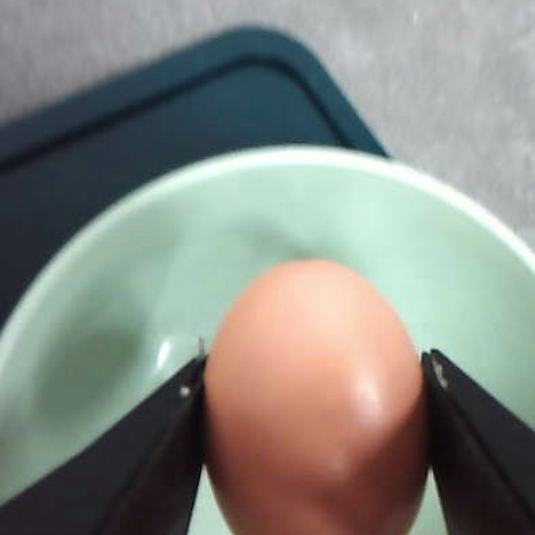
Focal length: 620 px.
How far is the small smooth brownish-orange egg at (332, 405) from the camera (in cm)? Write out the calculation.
Real span ≈ 3.8 cm
Edges: (207, 405), (424, 405)
Span in the image = 424 - 207 = 217 px
Distance from the camera = focal length · real span / span in the image = 620 · 3.8 / 217 = 10.9 cm
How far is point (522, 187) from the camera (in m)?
0.232
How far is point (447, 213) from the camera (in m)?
0.150
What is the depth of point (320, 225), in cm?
16.1
